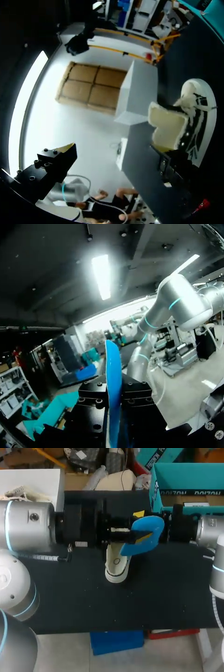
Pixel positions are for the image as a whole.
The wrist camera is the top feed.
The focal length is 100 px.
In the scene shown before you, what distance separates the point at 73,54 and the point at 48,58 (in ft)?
3.085

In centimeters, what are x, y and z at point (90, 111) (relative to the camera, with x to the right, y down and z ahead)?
(-36.3, -1.2, 163.0)

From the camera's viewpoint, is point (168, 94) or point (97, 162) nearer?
point (168, 94)

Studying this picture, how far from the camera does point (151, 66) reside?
0.467m

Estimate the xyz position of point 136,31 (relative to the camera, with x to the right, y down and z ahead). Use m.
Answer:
(0.530, -1.789, 1.610)

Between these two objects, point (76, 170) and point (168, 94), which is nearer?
point (168, 94)

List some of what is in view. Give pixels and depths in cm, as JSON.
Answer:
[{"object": "shoe", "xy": [197, 117], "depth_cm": 12.6}]

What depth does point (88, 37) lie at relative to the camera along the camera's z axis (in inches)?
56.44

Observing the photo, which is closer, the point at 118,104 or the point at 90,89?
the point at 118,104

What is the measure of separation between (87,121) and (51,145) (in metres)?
0.798

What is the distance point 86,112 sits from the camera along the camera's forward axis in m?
1.622

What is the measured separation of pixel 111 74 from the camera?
64.76 inches

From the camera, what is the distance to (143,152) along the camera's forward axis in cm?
42.8

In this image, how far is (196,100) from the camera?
129mm

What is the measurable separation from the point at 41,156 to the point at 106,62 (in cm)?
209.8

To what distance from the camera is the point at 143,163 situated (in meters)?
0.389

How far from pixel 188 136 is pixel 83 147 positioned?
1593 mm

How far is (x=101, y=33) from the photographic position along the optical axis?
5.516 ft
